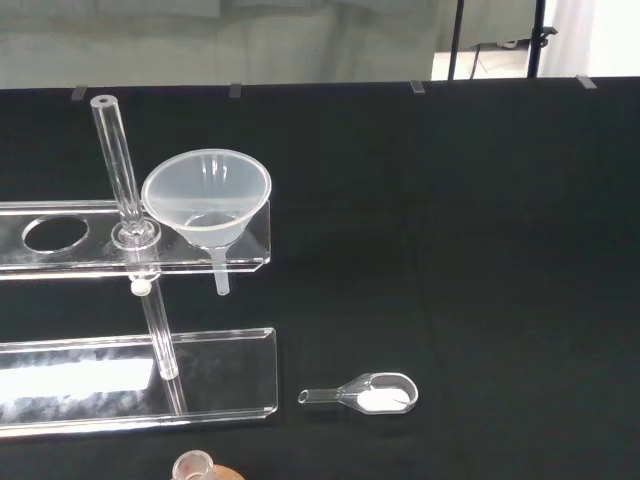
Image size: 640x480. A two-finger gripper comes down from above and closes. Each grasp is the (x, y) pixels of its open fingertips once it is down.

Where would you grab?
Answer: [[376, 365], [394, 411]]

